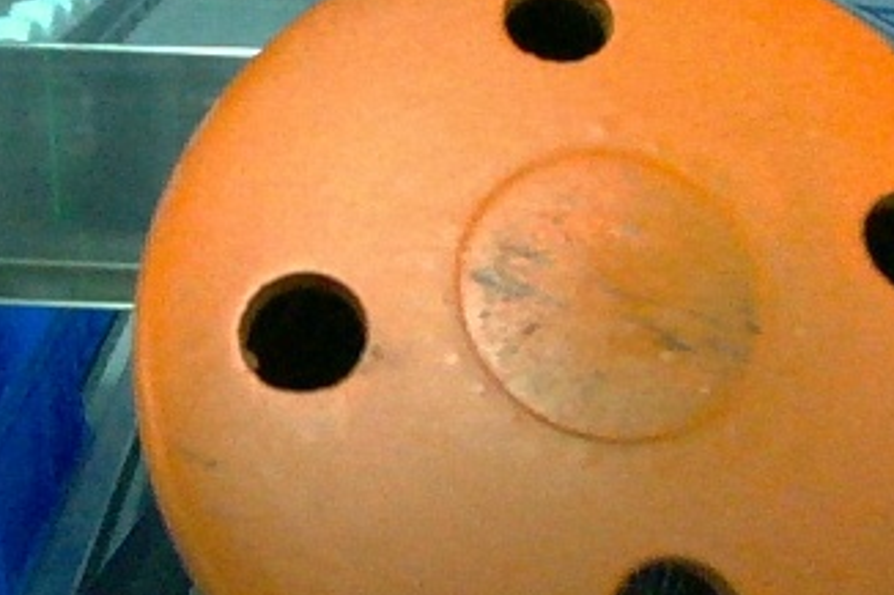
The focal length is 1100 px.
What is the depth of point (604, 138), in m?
0.078
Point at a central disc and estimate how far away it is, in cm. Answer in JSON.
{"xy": [621, 385], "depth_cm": 7.3}
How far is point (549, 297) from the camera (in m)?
0.074
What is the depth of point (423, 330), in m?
0.075
